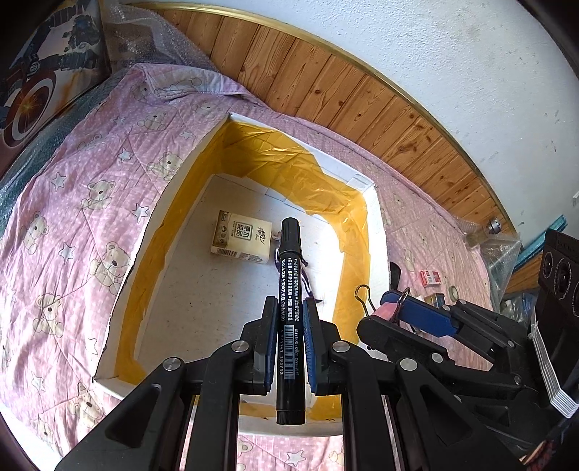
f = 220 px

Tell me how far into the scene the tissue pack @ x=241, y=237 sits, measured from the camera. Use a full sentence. The photo places the tissue pack @ x=241, y=237 at a depth of 27.5cm.
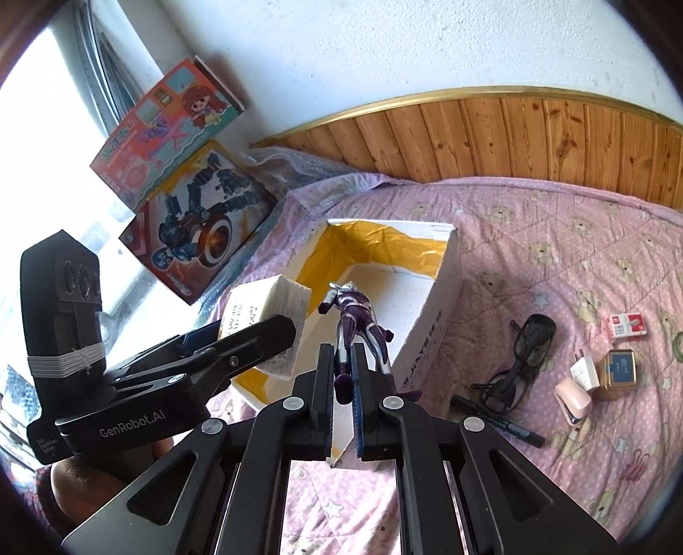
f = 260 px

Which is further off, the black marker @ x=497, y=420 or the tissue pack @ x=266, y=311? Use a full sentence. Checking the black marker @ x=497, y=420 against the tissue pack @ x=266, y=311, the farther from the camera turns out to be the black marker.
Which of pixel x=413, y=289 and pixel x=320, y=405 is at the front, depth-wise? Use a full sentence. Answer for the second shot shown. Between pixel x=413, y=289 and pixel x=320, y=405, the one more in the foreground is pixel x=320, y=405.
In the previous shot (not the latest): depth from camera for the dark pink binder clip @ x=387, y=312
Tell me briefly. The dark pink binder clip @ x=387, y=312 sits 13.1cm from the camera.
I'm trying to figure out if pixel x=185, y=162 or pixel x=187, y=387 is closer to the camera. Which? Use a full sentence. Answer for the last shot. Checking pixel x=185, y=162 against pixel x=187, y=387, the one with less depth is pixel x=187, y=387.
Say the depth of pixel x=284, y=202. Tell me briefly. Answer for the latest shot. The camera sees pixel x=284, y=202 at a depth of 77.6cm.
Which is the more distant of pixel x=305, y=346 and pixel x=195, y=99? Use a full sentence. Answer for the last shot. From the camera's viewpoint, the farther of pixel x=305, y=346 and pixel x=195, y=99 is pixel x=195, y=99.
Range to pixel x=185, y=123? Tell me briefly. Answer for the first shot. The depth at pixel x=185, y=123 is 35.5cm.
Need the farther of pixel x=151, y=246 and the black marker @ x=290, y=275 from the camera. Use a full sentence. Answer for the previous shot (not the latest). Checking pixel x=151, y=246 against the black marker @ x=290, y=275, the farther from the camera turns out to be pixel x=151, y=246.
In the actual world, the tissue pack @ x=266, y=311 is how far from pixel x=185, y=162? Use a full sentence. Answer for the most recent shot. Measured point to point, the tissue pack @ x=266, y=311 and pixel x=185, y=162 are 79.1cm apart.
